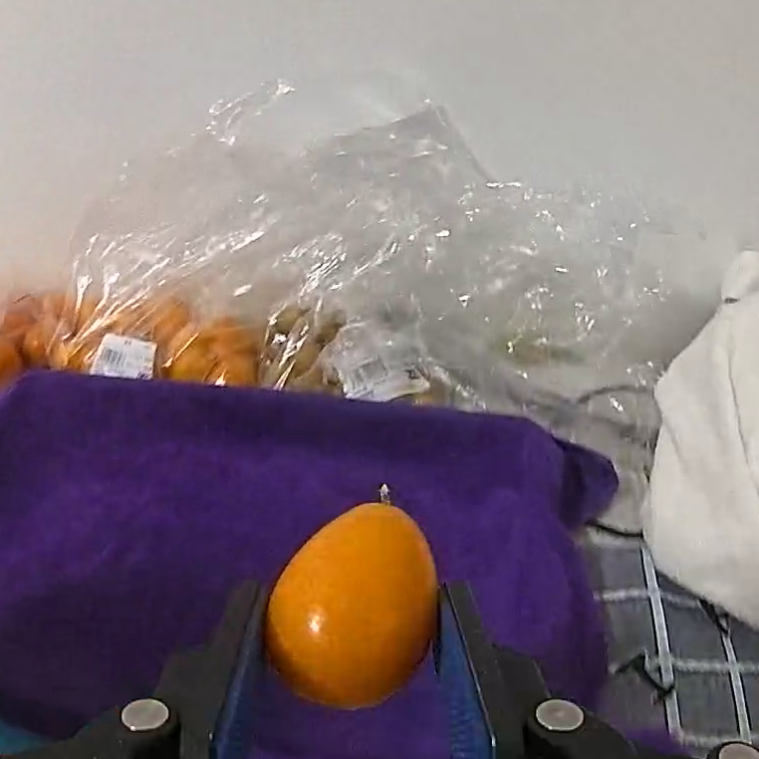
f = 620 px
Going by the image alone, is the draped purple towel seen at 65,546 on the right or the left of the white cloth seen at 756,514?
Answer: left
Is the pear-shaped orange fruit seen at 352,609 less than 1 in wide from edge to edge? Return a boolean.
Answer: false
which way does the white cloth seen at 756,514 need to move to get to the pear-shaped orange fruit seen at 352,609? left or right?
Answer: left
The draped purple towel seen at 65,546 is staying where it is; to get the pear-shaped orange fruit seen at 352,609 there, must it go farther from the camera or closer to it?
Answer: farther
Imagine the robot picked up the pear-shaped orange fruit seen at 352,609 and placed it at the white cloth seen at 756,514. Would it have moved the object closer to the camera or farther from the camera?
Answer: farther
